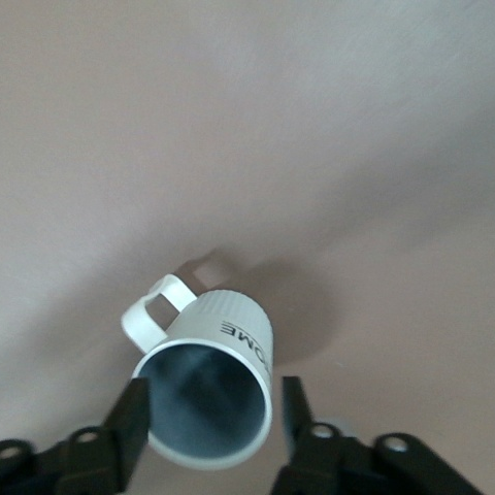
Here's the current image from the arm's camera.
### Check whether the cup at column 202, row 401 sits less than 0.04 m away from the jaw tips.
no

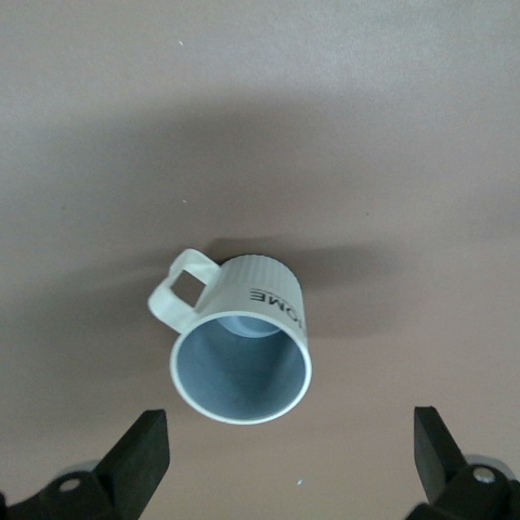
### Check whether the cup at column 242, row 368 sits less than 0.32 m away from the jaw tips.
yes

